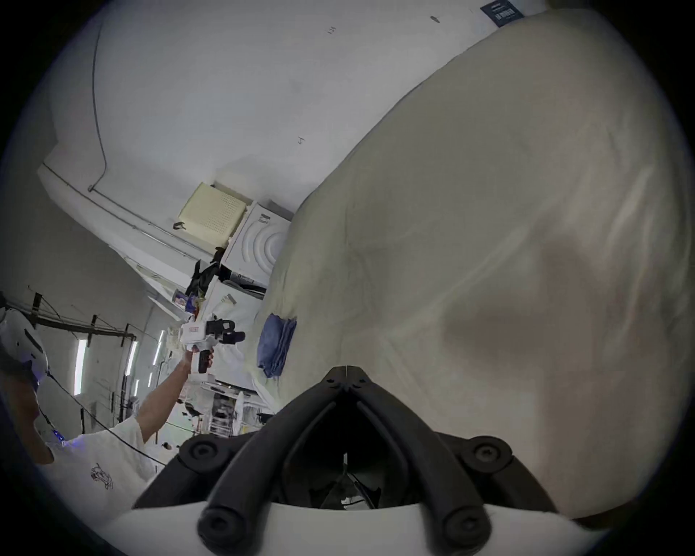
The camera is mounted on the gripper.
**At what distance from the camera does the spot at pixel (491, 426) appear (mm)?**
roughly 102 mm

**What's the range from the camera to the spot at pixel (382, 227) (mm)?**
roughly 352 mm

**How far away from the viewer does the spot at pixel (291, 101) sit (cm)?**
roughly 78.5 cm

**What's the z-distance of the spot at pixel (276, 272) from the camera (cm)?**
roughly 106.2 cm

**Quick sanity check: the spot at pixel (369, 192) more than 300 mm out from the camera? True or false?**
true

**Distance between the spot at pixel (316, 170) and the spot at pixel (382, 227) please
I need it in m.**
roughly 1.054 m

